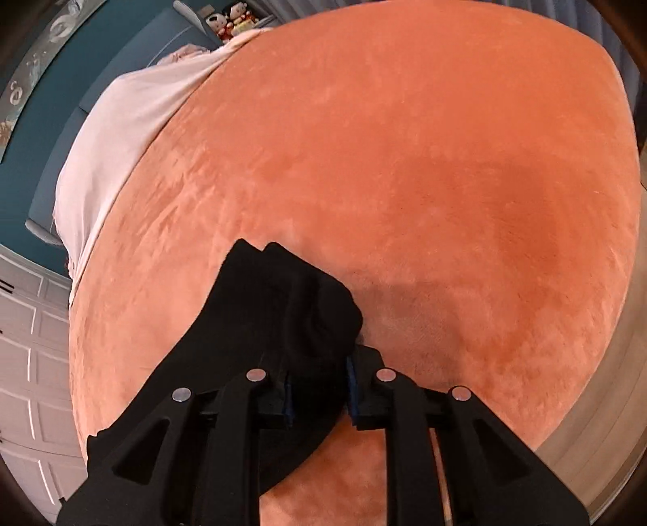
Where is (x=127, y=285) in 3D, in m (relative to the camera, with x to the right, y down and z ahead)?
(-0.328, 0.038, 0.321)

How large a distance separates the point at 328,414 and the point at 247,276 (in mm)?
99

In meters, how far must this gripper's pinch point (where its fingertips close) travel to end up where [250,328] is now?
0.047

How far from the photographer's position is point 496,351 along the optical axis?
87 millimetres

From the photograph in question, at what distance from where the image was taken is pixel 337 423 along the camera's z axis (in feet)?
0.358

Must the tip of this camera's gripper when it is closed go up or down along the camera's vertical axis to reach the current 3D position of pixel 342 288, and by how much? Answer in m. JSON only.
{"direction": "up", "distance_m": 0.024}

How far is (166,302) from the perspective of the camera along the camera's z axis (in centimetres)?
22.7

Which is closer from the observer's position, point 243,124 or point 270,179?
point 270,179

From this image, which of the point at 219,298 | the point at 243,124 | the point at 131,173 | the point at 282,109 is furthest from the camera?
the point at 131,173

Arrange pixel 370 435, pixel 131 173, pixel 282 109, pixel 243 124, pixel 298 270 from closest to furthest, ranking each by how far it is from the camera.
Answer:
pixel 370 435
pixel 298 270
pixel 282 109
pixel 243 124
pixel 131 173

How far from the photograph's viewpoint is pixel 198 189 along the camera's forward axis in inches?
10.82

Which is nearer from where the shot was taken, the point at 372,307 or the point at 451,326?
the point at 451,326

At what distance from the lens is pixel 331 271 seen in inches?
5.67

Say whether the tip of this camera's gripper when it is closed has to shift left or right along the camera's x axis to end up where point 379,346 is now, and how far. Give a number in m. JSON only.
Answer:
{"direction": "right", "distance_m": 0.028}

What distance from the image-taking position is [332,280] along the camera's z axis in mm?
125

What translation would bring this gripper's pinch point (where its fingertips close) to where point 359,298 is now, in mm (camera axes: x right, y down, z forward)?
(19, -17, 1)

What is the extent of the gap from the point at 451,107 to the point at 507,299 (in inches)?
5.64

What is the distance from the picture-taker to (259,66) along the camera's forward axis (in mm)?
393

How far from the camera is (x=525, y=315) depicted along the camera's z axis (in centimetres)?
8.5

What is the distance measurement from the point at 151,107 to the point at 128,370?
95.7 centimetres

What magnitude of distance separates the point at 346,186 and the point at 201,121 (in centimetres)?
42.9

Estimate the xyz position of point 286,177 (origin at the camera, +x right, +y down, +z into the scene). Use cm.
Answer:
(-3.0, -7.1, 19.5)

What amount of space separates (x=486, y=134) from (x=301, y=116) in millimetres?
178

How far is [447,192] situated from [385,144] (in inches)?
2.41

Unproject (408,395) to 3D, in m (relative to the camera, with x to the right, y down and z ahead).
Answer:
(0.026, 0.040, 0.063)

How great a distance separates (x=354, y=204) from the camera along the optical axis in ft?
0.501

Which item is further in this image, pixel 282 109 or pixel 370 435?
pixel 282 109
